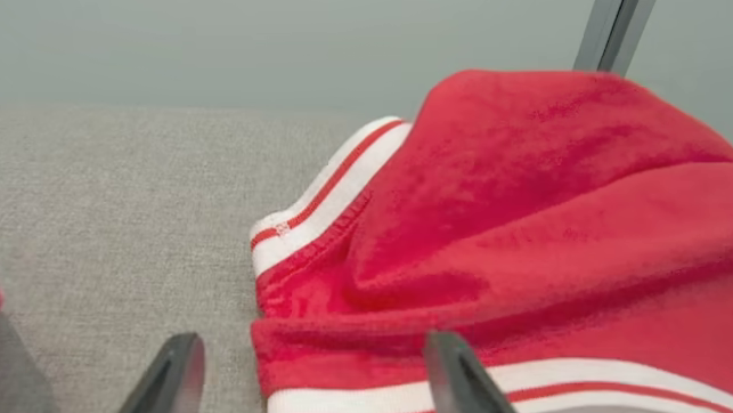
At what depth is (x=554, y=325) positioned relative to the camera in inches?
6.45

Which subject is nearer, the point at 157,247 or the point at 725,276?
the point at 725,276

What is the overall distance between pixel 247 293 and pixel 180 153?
128mm

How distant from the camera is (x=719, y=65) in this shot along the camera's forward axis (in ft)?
2.146

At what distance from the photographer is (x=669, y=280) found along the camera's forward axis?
0.167 m

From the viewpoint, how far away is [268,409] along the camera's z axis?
15.9 cm

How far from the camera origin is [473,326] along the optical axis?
0.159 meters

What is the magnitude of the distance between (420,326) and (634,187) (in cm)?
8.1

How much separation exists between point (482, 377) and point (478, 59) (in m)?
0.570

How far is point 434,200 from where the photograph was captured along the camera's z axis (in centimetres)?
18.1

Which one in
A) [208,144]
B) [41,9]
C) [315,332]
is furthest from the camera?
[41,9]

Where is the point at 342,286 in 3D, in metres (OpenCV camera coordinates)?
(-0.008, 0.027, 0.185)

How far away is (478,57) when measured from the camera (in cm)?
62.1

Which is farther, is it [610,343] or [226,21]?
[226,21]

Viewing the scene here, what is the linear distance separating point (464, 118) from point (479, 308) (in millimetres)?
62

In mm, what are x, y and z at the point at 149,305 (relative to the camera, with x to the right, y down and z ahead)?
(-76, 35, 192)

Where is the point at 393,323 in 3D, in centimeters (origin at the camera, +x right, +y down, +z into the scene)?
(0.8, 3.4, 16.0)

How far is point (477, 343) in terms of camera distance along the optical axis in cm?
16.3

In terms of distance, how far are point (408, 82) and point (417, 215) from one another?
0.468 m

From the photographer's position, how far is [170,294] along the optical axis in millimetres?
197

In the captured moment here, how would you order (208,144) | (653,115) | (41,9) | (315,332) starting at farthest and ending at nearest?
(41,9) > (208,144) > (653,115) > (315,332)

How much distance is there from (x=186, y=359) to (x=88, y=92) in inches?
23.42
